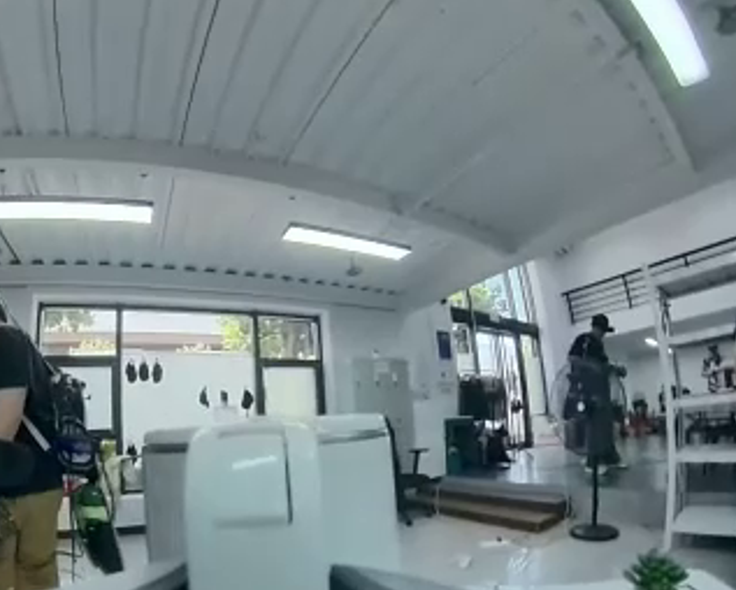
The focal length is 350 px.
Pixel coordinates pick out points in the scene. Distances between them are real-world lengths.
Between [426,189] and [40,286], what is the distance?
3884 millimetres

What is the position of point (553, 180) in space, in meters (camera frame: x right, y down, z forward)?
(1.571, -1.006, 3.057)

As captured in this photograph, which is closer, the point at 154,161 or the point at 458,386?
the point at 154,161

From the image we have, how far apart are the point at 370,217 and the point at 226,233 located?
1.332 meters

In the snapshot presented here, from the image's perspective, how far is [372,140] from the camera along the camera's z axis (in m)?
2.473

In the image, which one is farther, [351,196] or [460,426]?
[460,426]

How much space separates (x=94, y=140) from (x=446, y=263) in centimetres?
378.7

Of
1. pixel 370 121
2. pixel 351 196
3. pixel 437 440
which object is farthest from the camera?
pixel 437 440

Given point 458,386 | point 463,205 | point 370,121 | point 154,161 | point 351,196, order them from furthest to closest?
1. point 458,386
2. point 463,205
3. point 351,196
4. point 370,121
5. point 154,161

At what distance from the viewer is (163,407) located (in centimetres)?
333.2

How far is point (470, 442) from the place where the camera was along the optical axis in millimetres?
4636

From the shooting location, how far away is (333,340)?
4.507 metres

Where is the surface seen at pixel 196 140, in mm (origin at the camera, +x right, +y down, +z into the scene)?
(-1030, -1053, 2113)

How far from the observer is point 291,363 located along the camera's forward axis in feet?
14.302

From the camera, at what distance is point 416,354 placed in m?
5.116

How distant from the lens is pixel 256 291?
4080mm

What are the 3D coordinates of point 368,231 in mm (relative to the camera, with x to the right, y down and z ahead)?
(7, -623, 3592)

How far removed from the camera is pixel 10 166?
1.477 metres

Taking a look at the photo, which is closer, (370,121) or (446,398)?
(370,121)

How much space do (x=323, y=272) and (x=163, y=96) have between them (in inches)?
109.79

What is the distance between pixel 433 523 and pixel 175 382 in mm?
3196

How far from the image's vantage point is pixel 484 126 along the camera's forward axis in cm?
245.1

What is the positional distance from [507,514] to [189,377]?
3.655 m
